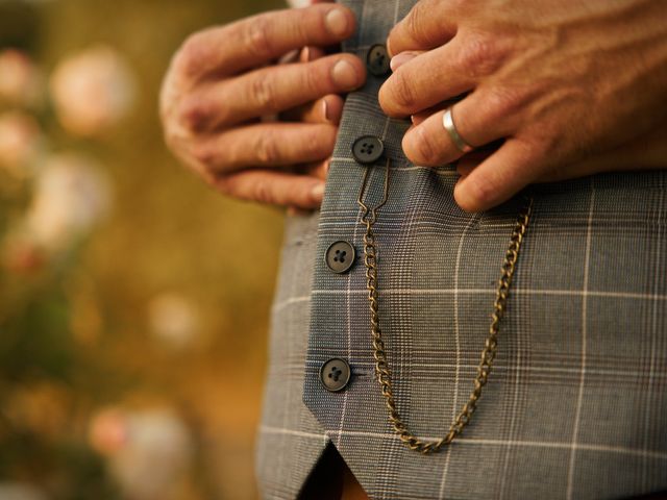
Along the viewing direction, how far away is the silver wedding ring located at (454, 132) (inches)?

Depth: 22.6 in.

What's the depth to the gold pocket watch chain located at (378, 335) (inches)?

Roughly 23.4 in from the viewpoint.

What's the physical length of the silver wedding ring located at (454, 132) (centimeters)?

Best guess, 2.2 cm.

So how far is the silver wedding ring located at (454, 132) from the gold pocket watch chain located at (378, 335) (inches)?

I'd say 4.1 in.

